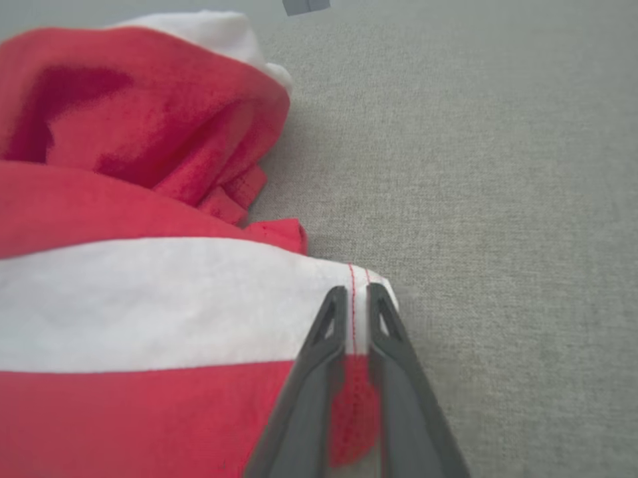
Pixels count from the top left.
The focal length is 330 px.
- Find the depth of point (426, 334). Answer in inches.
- 4.2 inches
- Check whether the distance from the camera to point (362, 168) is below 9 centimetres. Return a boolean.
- false
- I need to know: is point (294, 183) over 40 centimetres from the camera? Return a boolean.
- false
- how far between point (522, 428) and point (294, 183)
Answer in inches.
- 5.3 inches
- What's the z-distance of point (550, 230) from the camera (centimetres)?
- 11.2 centimetres
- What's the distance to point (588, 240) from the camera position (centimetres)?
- 10.6 centimetres
